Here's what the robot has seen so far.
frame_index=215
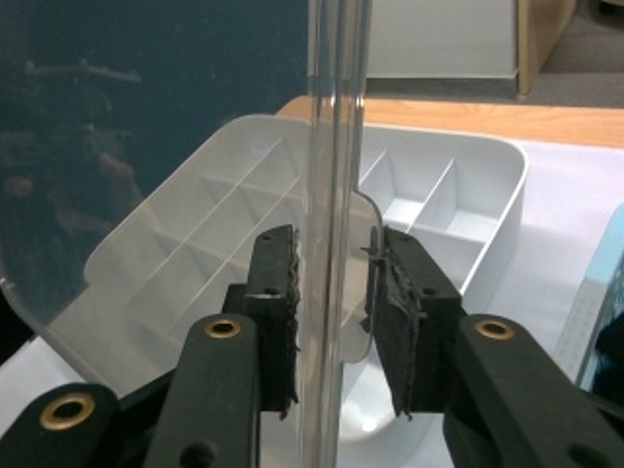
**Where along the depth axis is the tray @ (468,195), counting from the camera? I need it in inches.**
13.8

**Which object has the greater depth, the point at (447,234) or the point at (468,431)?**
point at (447,234)

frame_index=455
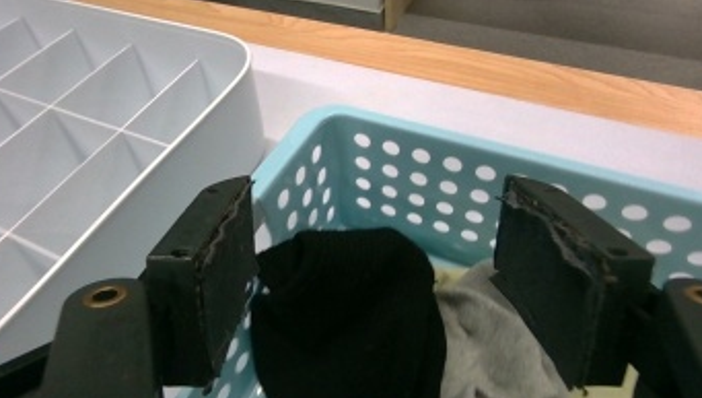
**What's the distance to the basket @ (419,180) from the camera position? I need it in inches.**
8.7

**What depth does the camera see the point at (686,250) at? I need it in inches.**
7.3

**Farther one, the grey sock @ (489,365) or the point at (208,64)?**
point at (208,64)

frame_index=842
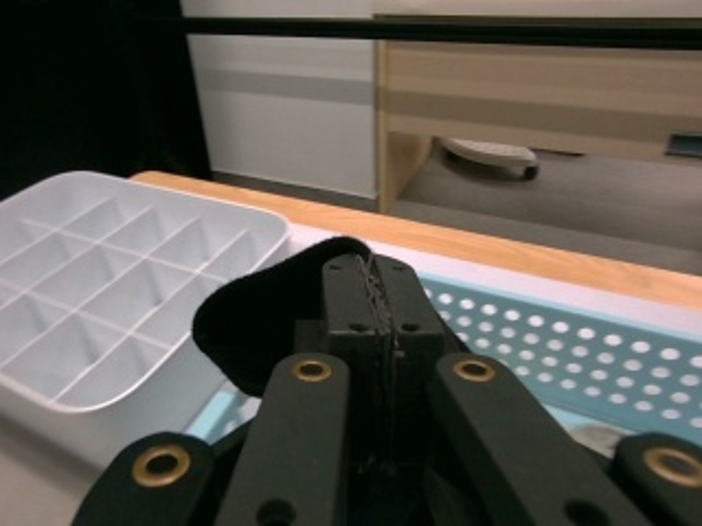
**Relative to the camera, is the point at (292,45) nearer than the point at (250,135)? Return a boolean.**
True

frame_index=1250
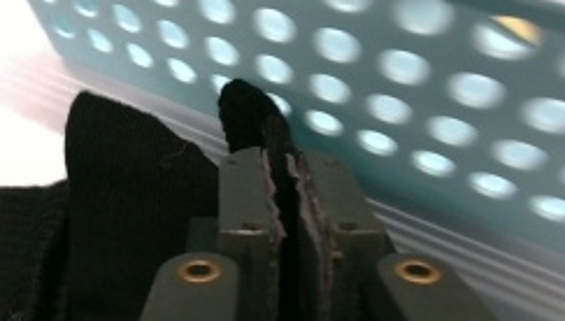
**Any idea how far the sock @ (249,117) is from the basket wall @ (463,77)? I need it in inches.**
2.0

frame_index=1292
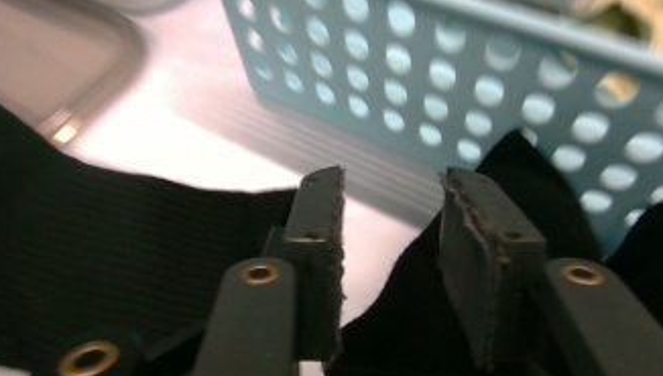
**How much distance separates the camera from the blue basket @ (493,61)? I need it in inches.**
4.7

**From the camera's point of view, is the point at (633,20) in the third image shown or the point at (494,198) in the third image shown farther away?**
point at (494,198) in the third image shown

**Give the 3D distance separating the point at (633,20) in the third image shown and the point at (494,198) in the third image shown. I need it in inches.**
31.6

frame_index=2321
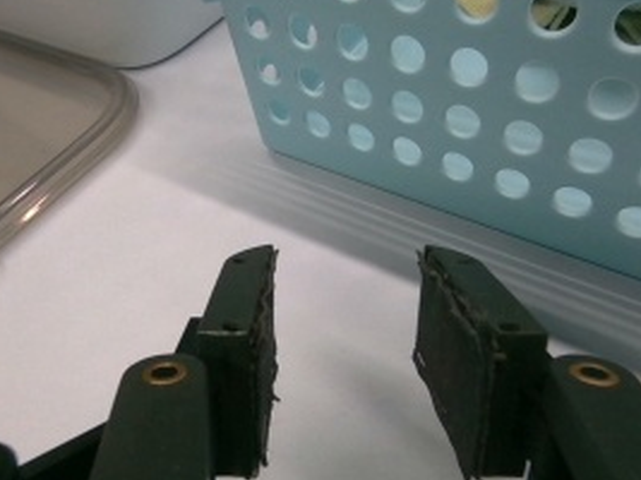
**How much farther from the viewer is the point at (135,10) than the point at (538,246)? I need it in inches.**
2.5

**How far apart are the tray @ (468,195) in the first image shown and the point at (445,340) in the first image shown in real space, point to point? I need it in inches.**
11.7

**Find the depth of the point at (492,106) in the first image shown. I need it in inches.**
19.4

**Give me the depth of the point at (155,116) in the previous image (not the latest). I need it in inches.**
7.9

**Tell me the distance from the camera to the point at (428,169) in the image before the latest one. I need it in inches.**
7.0

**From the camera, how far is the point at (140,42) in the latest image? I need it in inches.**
8.8

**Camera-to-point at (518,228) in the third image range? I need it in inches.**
64.3

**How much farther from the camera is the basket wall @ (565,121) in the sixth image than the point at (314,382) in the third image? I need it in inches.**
1.9

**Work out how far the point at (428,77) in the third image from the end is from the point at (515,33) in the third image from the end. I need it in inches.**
0.8

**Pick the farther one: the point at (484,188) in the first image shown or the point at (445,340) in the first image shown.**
point at (484,188) in the first image shown

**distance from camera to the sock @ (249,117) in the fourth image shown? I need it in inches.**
5.0

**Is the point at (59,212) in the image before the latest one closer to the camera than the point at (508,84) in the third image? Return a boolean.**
True

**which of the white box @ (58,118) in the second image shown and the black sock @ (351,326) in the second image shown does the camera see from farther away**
white box

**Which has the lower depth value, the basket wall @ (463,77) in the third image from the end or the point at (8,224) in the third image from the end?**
basket wall @ (463,77) in the third image from the end

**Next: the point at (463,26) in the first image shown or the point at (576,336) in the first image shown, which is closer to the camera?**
point at (576,336) in the first image shown

